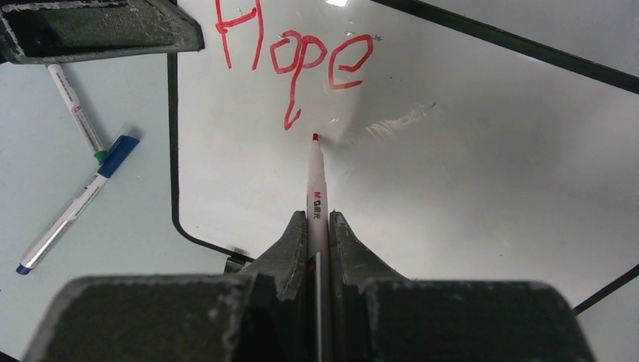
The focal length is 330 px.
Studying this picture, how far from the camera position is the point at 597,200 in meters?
0.17

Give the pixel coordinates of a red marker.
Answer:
(316, 189)

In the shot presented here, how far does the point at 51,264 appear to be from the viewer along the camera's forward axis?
0.27 m

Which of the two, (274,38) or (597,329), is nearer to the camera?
(274,38)

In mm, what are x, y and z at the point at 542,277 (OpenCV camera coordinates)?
(147, 63, 213)

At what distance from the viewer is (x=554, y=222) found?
18.9cm

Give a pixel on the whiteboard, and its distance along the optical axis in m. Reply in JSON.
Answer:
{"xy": [467, 196], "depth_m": 0.191}

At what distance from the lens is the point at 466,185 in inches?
7.35

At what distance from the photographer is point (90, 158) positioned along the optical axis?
0.944 feet

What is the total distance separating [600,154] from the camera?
0.525 feet

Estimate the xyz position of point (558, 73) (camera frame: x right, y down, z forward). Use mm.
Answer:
(105, -49, 143)

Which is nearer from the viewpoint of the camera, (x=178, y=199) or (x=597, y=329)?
(x=178, y=199)

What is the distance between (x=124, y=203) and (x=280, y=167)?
6.69 inches

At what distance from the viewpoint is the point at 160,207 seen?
28.6 cm

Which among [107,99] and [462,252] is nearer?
[462,252]

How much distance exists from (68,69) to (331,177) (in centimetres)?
28.0

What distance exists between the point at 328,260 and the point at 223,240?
18.7cm

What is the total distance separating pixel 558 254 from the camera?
20.0 centimetres

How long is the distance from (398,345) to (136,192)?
12.16 inches
